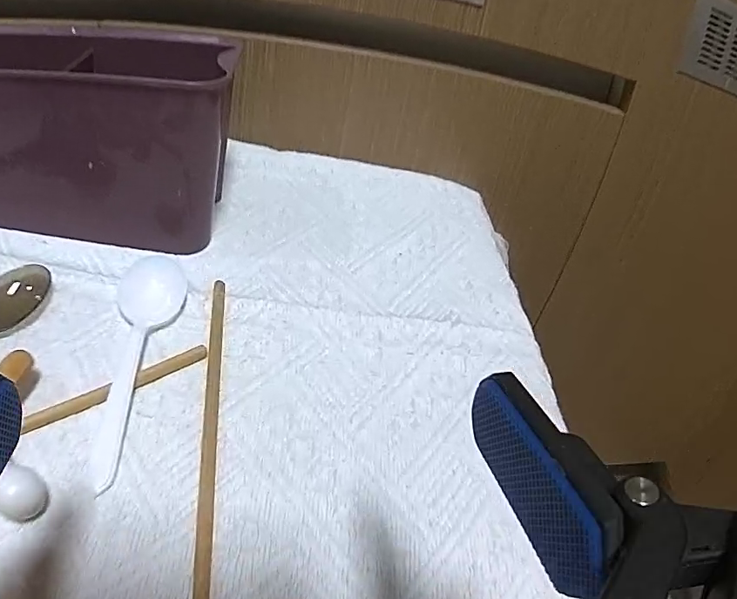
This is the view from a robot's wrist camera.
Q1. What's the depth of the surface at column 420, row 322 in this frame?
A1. 0.287 m

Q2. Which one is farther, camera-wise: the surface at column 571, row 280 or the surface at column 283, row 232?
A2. the surface at column 571, row 280

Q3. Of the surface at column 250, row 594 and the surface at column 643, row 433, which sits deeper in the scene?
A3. the surface at column 643, row 433

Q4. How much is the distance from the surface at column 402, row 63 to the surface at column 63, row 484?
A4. 0.345 m

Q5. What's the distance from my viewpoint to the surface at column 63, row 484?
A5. 0.172 m

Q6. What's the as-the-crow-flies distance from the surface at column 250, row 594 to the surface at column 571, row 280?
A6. 0.434 m

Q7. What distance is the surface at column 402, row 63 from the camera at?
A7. 0.368 m

